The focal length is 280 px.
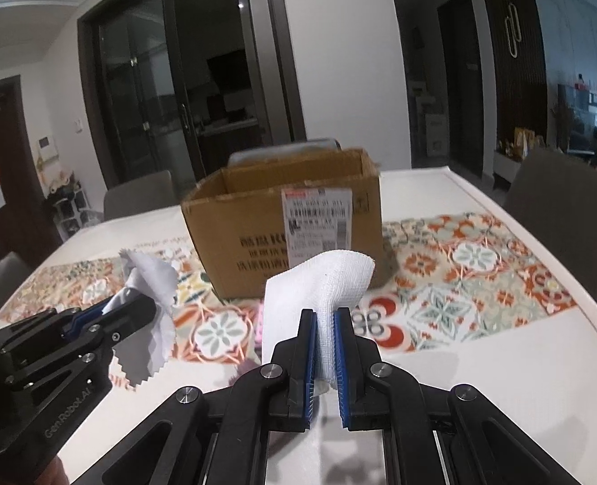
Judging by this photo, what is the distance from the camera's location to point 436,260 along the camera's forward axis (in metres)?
0.365

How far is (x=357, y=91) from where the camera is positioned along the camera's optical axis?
1293 millimetres

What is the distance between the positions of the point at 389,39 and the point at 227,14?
2.761 m

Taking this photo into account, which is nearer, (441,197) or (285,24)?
(441,197)

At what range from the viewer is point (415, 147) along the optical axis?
317.3 cm

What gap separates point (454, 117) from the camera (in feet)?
9.109

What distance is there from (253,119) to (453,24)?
2.698 metres

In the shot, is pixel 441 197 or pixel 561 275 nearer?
pixel 561 275

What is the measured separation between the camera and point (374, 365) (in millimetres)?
80

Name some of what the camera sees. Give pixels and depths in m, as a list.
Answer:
- open cardboard box [278,226]: 0.305 m
- table [522,361]: 0.191 m
- thick white towel [320,285]: 0.131 m

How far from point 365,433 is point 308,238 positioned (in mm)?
209

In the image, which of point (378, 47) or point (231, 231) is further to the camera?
point (378, 47)

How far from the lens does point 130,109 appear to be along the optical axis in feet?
5.030

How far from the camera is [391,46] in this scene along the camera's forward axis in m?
1.138

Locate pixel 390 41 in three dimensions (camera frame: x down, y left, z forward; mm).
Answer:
(-1068, -457, 1125)

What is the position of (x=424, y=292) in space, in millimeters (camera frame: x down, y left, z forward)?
(63, -156, 316)

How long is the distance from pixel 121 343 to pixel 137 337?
0.013m

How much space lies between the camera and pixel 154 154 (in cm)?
170.0
